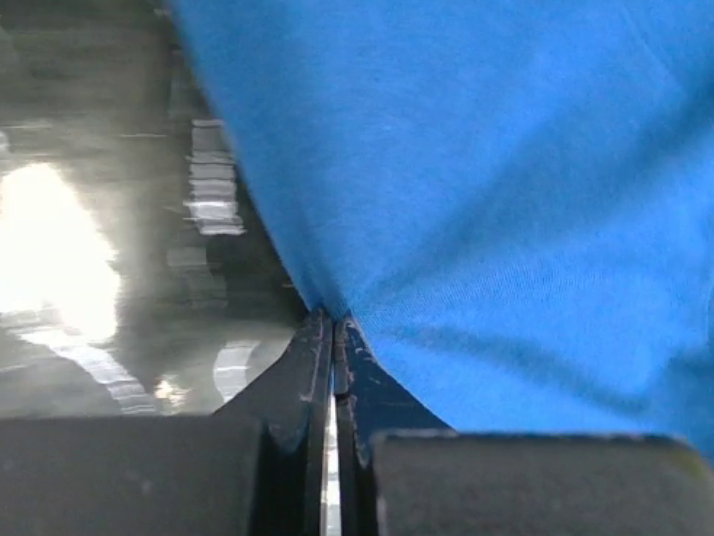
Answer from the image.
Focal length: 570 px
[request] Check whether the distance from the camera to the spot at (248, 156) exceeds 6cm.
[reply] yes
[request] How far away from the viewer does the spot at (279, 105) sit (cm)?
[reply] 12.4cm
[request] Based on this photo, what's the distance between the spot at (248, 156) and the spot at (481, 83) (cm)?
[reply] 5.7cm
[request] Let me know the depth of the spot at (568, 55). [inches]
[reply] 5.4in
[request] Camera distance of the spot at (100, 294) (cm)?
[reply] 13.2cm
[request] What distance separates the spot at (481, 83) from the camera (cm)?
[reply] 13.3cm
